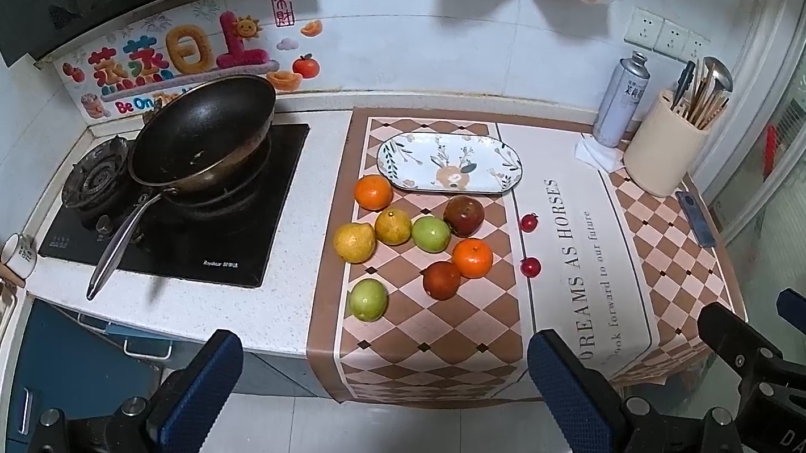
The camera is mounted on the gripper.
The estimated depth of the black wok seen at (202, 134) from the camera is 65.4 cm.
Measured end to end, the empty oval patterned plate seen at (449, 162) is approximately 28.7 cm.
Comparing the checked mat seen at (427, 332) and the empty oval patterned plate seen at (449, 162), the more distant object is the empty oval patterned plate.
